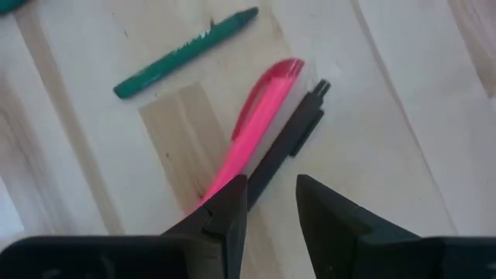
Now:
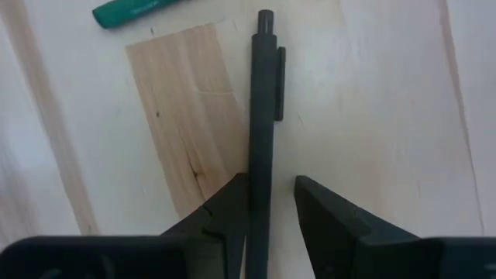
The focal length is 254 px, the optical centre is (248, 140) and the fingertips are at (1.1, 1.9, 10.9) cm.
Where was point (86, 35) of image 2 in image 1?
[108, 105]
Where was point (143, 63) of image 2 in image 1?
[152, 118]
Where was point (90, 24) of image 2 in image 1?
[112, 97]
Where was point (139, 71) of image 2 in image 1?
[150, 124]
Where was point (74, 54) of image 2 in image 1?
[104, 119]
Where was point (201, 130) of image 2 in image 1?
[201, 164]
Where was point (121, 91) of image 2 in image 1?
[139, 141]
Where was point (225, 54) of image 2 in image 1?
[211, 102]
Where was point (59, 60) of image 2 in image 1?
[95, 124]
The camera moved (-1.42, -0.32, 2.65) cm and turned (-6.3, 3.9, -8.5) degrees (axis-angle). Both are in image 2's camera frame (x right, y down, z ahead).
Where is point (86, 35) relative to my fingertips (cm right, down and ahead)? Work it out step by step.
In image 1: (108, 105)
Lens distortion: small
Corrected for the turn = (108, 105) rotated by (6.3, -3.9, 8.5) degrees = (90, 51)
Parallax in y = 51 - 35 = 16 px
Pixels from centre = 51 - 140 = -89 px
Depth = (focal length * move down - pixels from centre * move ahead) / parallax = (254 * (-0.32) - (-89) * 2.65) / 16 = (-81.28 - (-235.85)) / 16 = 154.57 / 16 = 9.7 cm
Right of the camera ≈ -6.3 cm
Down from the camera ≈ -4.1 cm
From the fingertips = (right, down, depth) - fingertips = (-6.3, -4.1, 9.7) - (1.1, 1.9, 10.9) = (-7.4, -6.0, -1.2) cm
Between the fingers? no
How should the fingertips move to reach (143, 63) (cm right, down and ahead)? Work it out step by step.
In image 1: (152, 118)
Lens distortion: small
Corrected for the turn = (152, 118) rotated by (6.3, -3.9, 8.5) degrees = (136, 72)
Parallax in y = 72 - 63 = 9 px, too small to triangulate
Depth ≈ 9.7 cm
Right of the camera = (x - centre x) * depth / focal length = (143 - 248) * 9.7 / 254 = -4.0 cm
Down from the camera = (y - centre y) * depth / focal length = (63 - 140) * 9.7 / 254 = -2.9 cm
From the fingertips = (right, down, depth) - fingertips = (-4.0, -2.9, 9.7) - (1.1, 1.9, 10.9) = (-5.1, -4.8, -1.2) cm
Between the fingers? no
